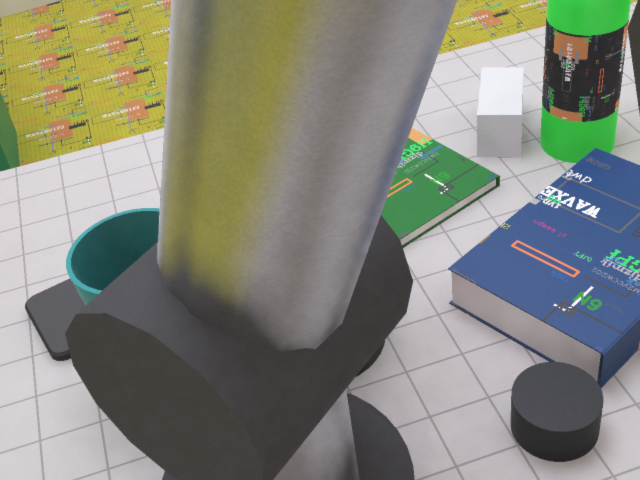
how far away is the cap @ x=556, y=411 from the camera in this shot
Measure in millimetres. About 512 mm.
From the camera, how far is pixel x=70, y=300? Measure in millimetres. About 663 mm.
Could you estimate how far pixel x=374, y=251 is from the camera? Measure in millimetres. About 396 mm.
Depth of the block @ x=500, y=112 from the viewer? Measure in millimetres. About 723 mm.
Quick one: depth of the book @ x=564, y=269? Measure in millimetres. About 592 mm.
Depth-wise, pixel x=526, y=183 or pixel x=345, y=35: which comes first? Pixel x=345, y=35.
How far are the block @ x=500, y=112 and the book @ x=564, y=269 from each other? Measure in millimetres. About 180 mm.
